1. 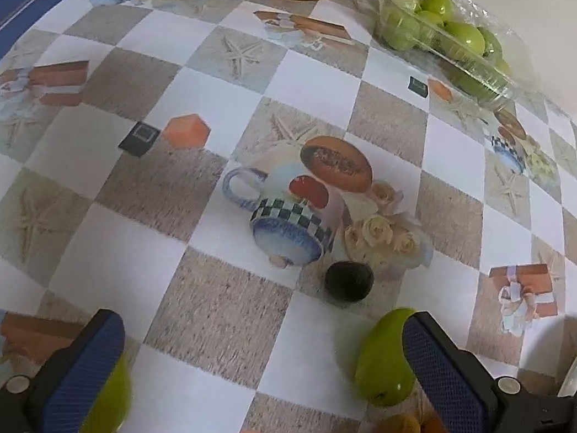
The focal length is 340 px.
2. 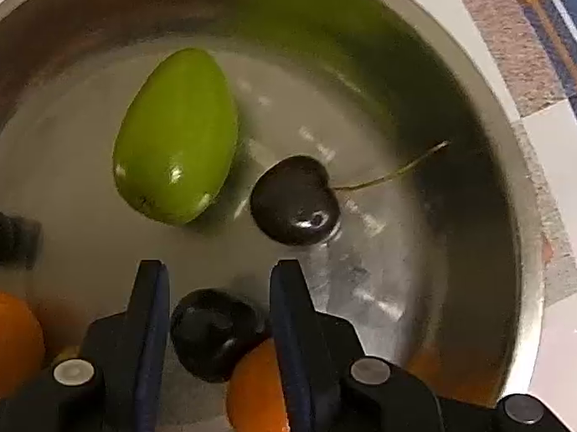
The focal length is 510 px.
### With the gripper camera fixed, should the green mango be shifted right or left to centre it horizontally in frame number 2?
Right

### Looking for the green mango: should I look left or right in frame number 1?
Left

